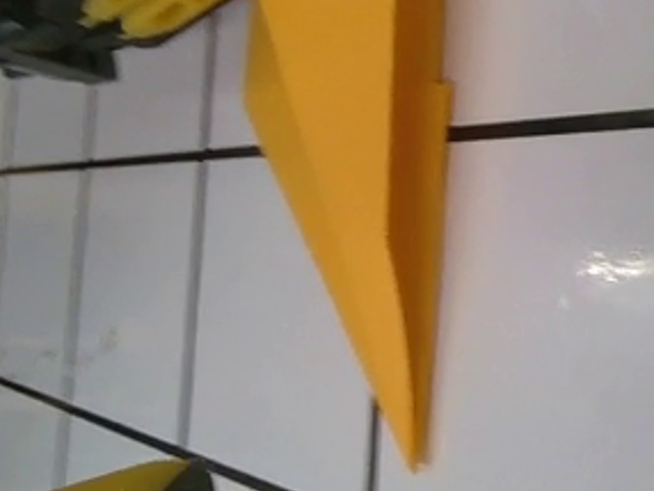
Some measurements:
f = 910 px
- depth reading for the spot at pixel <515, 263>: 20.1 centimeters
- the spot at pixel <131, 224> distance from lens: 36.2 centimeters
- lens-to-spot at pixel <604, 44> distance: 18.2 centimeters
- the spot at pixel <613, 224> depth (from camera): 17.9 centimeters
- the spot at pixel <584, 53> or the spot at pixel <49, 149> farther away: The spot at pixel <49, 149>
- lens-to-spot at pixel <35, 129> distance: 45.3 centimeters
